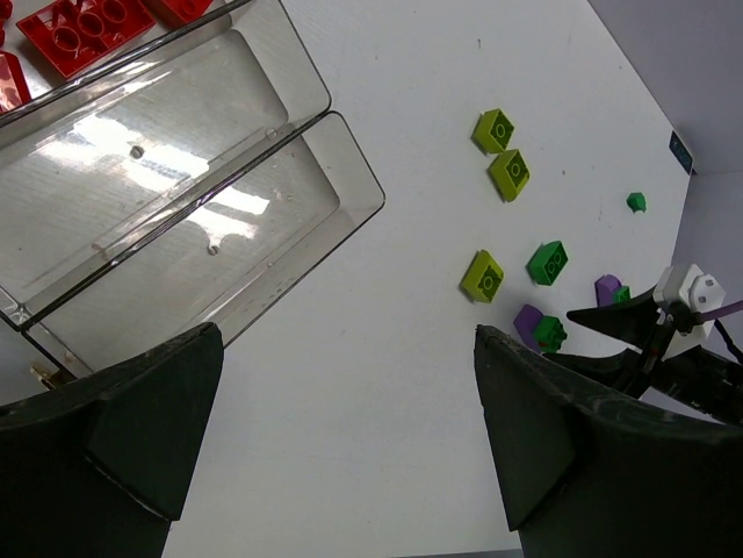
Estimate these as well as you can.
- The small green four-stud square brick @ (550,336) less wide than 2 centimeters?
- Nope.
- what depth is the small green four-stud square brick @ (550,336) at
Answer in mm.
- 525 millimeters.
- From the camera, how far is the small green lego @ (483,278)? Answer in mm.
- 478 millimeters.
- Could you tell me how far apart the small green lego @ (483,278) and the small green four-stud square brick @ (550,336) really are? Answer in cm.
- 12.2 centimeters.
